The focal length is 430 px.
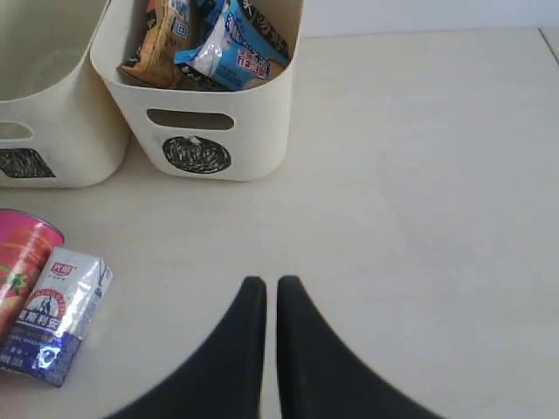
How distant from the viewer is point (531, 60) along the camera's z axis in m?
0.560

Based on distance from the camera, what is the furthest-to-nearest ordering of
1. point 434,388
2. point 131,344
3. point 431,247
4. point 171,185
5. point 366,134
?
point 366,134 > point 171,185 > point 431,247 > point 131,344 > point 434,388

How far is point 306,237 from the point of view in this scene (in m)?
0.431

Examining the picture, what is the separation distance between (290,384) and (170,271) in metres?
0.362

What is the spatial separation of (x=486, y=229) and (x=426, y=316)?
11.5cm

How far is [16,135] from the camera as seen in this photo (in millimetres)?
397

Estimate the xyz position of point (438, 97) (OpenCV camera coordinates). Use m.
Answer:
(0.197, -0.115, 0.530)

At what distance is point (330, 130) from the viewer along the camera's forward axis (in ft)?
1.664

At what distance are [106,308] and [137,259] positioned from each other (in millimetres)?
52

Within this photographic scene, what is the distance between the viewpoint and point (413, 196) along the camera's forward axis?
17.85 inches

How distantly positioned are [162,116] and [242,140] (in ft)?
0.260

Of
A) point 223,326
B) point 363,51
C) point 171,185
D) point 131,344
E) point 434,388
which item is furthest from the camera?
point 363,51

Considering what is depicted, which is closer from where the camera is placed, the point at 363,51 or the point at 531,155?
the point at 531,155

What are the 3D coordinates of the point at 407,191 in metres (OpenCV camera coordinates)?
(0.137, 0.000, 0.457)

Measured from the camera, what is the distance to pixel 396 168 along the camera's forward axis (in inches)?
18.68

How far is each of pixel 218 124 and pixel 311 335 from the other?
0.342 meters

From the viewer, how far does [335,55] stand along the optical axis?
578mm

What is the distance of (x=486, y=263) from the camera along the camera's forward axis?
1.348ft

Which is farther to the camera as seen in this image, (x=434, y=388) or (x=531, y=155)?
(x=531, y=155)

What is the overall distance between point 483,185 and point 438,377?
0.207m

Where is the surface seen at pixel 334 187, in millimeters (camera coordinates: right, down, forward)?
(60, -4, 464)

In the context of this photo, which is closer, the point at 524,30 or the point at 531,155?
the point at 531,155

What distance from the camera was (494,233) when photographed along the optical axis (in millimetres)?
427
